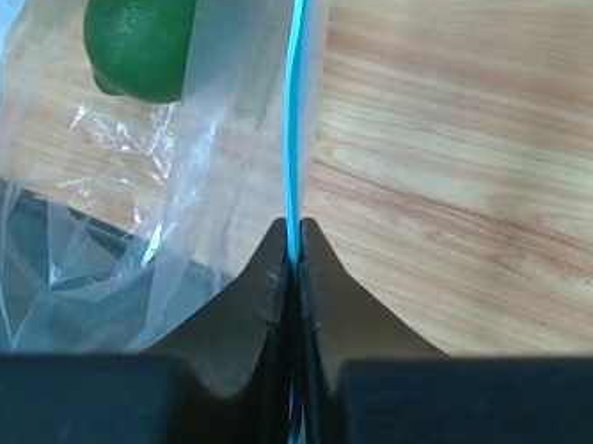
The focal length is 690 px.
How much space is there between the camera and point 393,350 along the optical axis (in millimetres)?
82

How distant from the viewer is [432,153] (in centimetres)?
29.4

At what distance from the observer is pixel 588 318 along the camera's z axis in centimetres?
27.7

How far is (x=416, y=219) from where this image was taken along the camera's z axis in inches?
11.84

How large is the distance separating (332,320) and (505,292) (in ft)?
0.699

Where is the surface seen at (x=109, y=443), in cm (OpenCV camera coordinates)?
(-0.9, 1.0, 3.3)

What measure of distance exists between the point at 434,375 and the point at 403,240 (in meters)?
0.273

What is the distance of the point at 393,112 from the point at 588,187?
0.086m

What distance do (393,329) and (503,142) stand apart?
0.691 ft

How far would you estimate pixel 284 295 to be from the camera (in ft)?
0.345

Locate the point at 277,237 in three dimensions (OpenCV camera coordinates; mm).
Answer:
(-4, 3, 134)

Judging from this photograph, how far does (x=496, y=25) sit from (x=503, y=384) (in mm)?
268

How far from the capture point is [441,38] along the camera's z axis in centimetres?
28.6

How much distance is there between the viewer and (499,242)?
0.942 feet

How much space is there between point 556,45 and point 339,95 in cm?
9.4

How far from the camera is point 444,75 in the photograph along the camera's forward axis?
0.944 ft

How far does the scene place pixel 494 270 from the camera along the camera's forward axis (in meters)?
0.290

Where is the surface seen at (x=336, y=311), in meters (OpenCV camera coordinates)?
(0.005, 0.012, 0.096)
